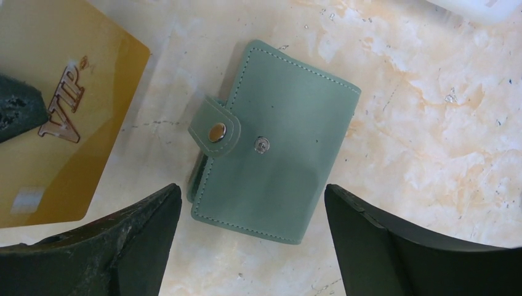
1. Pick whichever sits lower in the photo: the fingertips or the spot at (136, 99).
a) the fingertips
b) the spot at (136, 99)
a) the fingertips
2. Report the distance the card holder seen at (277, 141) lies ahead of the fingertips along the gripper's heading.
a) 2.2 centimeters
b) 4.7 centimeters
a) 2.2 centimeters
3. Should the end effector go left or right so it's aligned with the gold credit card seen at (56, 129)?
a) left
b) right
a) left
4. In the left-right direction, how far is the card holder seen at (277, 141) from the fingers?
1.4 centimeters right
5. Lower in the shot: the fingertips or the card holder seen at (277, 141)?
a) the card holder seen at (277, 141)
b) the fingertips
b) the fingertips
